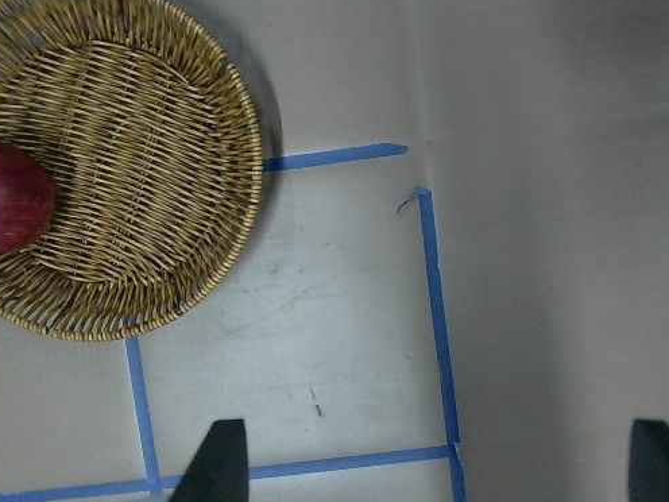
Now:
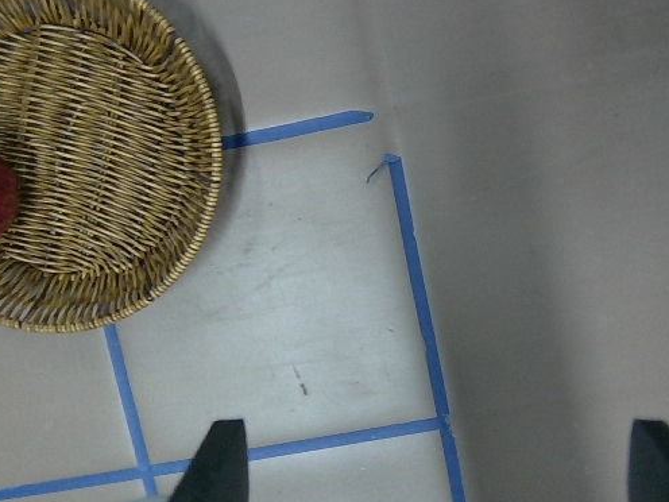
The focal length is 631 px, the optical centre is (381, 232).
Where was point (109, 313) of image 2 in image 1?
[137, 325]
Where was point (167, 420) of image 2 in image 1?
[182, 433]
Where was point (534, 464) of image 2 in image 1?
[540, 499]
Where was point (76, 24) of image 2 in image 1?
[128, 43]
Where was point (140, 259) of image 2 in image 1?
[170, 273]
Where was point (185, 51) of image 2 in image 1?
[235, 77]
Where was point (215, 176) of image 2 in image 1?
[253, 197]
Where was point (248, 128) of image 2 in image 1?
[286, 153]
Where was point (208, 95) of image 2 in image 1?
[254, 120]
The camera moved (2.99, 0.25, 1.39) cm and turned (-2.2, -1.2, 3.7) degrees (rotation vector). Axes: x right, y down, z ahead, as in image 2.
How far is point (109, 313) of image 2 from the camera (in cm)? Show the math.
In image 1: (137, 325)
Lens distortion: small
Corrected for the turn = (137, 325) rotated by (2.2, 1.2, -3.7) degrees = (159, 315)
Parallax in x = 159 − 109 = 50 px
Pixels from centre = 159 − 381 = -222 px
Depth = (focal length × move right − pixels from centre × move ahead) ÷ parallax = (631 × 2.99 − (-222) × 1.39) ÷ 50 = (1886.69 − (-308.58)) ÷ 50 = 2195.27 ÷ 50 = 43.9 cm
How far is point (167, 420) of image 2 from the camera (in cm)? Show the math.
In image 1: (182, 433)
Lens distortion: small
Corrected for the turn = (182, 433) rotated by (2.2, 1.2, -3.7) degrees = (211, 417)
Parallax in x = 211 − 167 = 44 px
Pixels from centre = 211 − 381 = -170 px
Depth = (focal length × move right − pixels from centre × move ahead) ÷ parallax = (631 × 2.99 − (-170) × 1.39) ÷ 44 = (1886.69 − (-236.3)) ÷ 44 = 2122.99 ÷ 44 = 48.2 cm
